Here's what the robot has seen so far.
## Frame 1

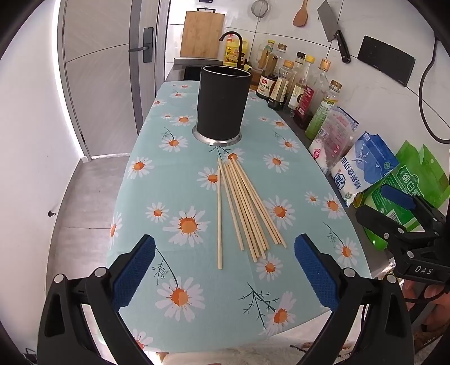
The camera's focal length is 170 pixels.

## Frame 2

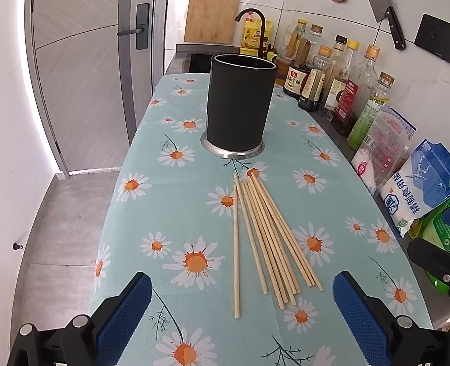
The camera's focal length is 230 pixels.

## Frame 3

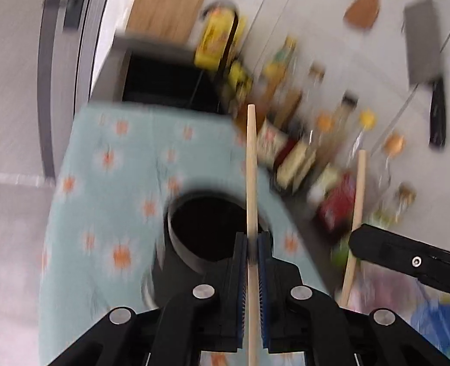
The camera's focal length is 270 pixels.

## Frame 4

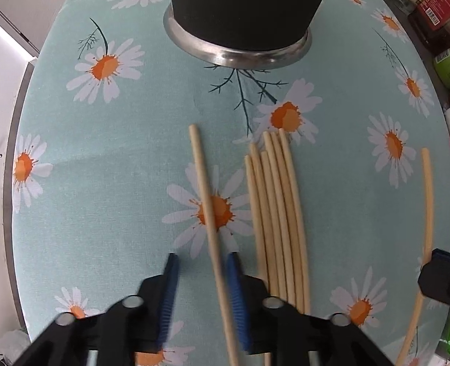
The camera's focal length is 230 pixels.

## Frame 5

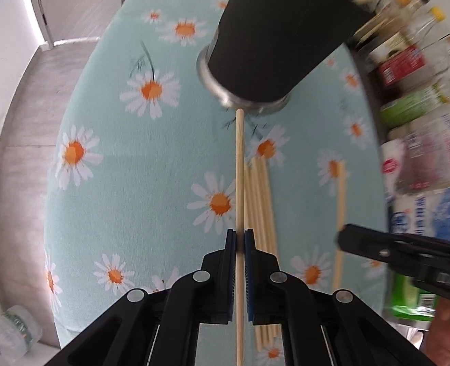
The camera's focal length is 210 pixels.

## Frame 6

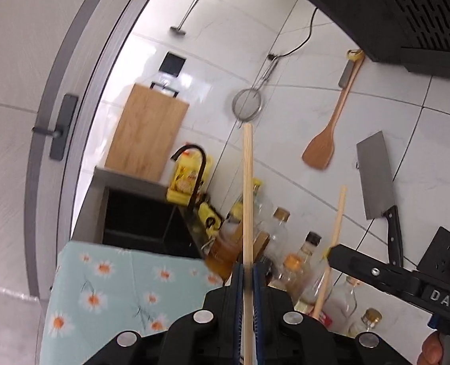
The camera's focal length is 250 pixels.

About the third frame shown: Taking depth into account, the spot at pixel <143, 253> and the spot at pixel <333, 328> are 34 cm apart.
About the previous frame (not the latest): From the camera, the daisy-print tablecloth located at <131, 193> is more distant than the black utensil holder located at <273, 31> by 5 cm.
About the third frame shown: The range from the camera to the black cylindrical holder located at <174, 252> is 21 cm.
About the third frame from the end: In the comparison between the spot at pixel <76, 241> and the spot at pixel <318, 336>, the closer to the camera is the spot at pixel <318, 336>.
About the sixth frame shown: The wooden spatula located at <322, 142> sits 60 cm from the camera.
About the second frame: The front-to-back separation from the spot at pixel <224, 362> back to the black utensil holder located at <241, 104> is 17 cm.
